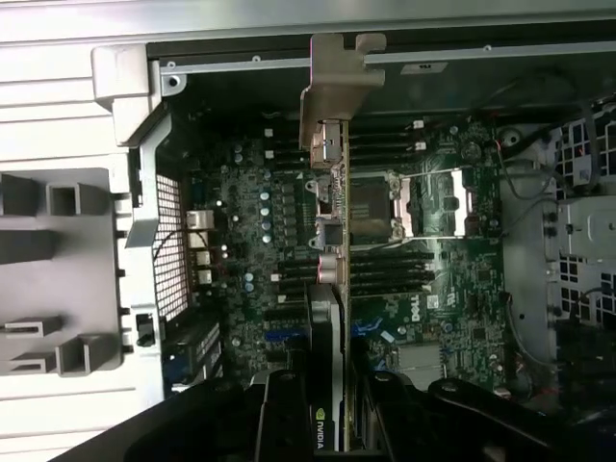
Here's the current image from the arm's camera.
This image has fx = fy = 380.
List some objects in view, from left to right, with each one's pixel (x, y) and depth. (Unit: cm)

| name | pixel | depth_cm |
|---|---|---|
| gray plastic tray | [78, 286] | 38.4 |
| green motherboard | [426, 272] | 36.9 |

